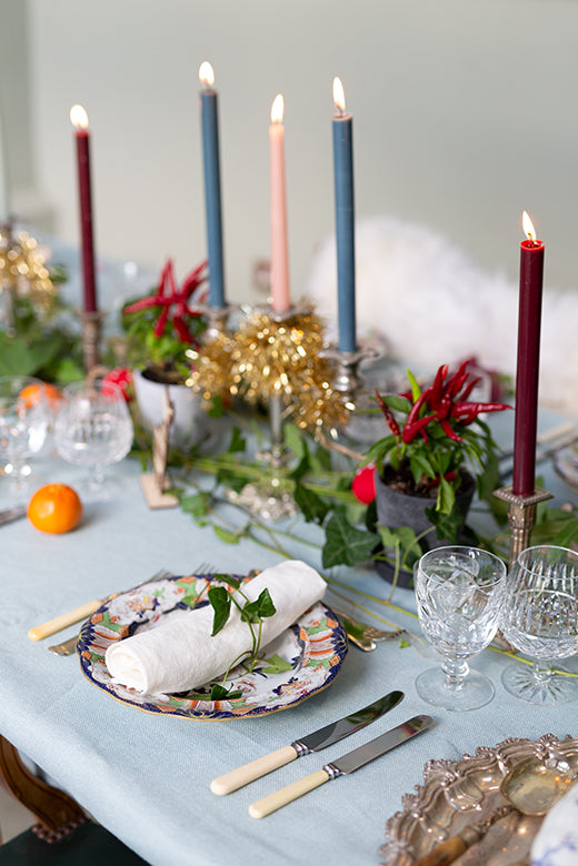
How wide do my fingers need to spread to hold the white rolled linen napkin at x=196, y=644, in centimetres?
6 centimeters.

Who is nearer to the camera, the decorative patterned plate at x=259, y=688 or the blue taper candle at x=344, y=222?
The decorative patterned plate.

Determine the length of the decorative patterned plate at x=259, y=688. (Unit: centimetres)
24 centimeters.

